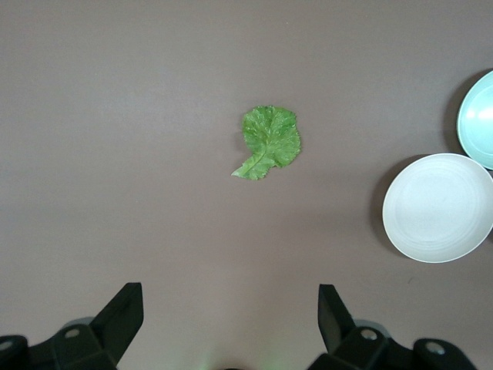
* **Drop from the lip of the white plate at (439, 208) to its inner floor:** 0.7 inches
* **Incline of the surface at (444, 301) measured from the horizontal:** 0°
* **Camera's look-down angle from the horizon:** 80°
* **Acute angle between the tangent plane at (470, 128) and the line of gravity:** 81°
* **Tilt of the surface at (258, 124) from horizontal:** 5°
